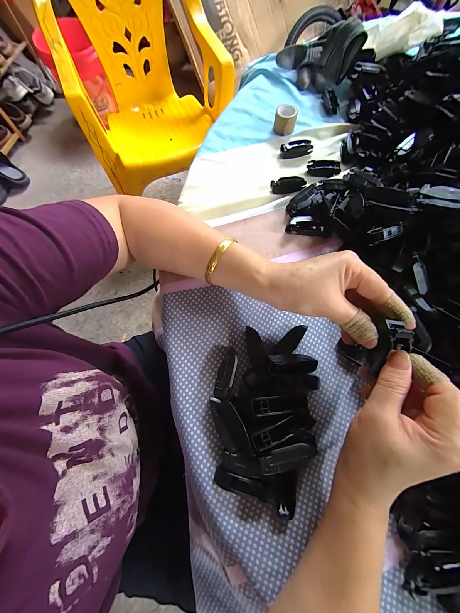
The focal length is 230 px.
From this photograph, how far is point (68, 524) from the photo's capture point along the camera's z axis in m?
0.178

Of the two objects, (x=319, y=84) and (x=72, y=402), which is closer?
(x=72, y=402)

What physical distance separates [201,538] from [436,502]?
0.899ft

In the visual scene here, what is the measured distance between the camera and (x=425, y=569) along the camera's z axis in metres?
0.205

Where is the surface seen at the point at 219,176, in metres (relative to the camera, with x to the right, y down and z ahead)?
(-0.016, -0.198, 0.344)

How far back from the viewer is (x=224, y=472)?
0.710 ft

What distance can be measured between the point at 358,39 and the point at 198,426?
0.593m

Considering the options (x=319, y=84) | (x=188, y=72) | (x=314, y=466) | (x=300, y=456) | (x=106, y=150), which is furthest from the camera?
(x=188, y=72)

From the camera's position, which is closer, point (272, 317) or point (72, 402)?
point (72, 402)

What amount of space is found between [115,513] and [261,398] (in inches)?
6.74

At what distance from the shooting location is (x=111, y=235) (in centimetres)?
24.2

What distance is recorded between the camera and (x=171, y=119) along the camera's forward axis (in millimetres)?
1013

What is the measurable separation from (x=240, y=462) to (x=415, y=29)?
0.637 m

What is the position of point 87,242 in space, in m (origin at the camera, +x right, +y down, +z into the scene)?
(-0.141, -0.063, 0.222)

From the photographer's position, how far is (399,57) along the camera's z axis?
1.181 feet

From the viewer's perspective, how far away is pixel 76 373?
217 mm

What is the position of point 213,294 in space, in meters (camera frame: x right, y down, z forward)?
(-0.021, -0.015, 0.279)

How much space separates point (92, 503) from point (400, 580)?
0.288m

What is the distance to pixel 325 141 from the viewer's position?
35.9 centimetres

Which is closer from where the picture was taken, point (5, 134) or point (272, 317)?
point (272, 317)

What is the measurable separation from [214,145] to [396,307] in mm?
349

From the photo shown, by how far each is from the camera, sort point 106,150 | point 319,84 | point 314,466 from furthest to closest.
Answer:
point 106,150, point 319,84, point 314,466

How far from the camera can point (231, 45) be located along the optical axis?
4.566ft
